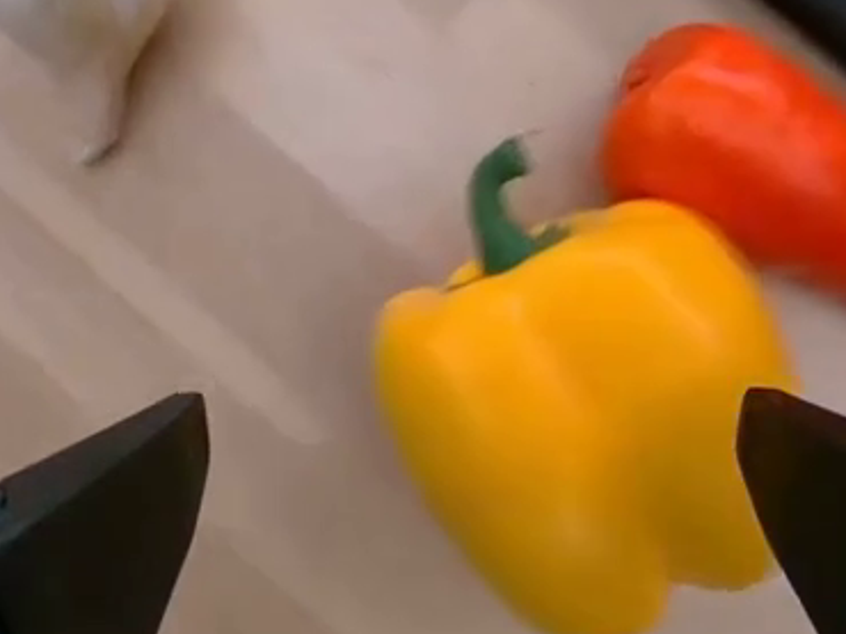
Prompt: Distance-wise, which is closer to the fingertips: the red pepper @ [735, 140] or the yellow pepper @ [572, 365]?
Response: The yellow pepper

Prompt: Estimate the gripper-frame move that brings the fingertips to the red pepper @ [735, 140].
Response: Right by 54 mm / up by 38 mm / forward by 49 mm

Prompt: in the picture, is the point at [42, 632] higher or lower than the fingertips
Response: Lower

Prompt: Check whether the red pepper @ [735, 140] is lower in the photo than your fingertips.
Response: No

